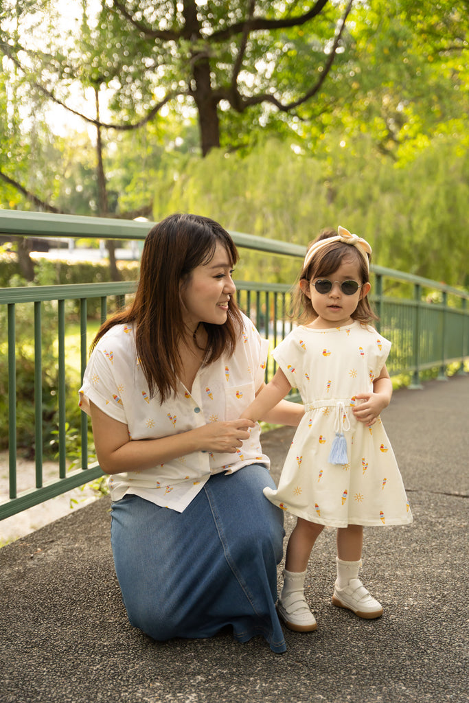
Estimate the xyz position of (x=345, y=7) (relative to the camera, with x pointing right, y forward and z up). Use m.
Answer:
(2.11, 12.77, 6.58)

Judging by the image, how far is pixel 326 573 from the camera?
2312 mm

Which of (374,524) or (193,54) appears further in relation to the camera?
(193,54)

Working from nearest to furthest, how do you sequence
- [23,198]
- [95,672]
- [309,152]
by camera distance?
1. [95,672]
2. [23,198]
3. [309,152]

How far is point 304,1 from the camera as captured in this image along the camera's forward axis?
12625mm

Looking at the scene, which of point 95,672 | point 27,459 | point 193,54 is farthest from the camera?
point 193,54

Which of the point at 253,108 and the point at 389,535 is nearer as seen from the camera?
the point at 389,535

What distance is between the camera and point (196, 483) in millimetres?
2014

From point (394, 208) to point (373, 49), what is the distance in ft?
14.1

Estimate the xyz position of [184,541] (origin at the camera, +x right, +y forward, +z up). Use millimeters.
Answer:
(-142, 1895, -538)

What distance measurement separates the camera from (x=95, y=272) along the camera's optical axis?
10.4 m

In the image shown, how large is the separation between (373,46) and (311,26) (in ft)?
4.48

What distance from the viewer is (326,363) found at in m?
2.02

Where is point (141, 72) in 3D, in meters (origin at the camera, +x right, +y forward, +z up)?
(-1.35, 9.65, 4.03)

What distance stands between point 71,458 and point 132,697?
5.21 meters

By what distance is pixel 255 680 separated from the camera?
5.43 ft

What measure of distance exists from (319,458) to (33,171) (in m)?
6.63

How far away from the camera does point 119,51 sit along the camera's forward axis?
922 cm

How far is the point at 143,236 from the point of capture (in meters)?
2.87

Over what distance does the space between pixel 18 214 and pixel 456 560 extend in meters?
1.96

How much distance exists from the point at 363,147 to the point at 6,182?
6.56 m

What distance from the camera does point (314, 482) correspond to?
1.94 metres

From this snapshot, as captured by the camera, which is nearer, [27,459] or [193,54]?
[27,459]
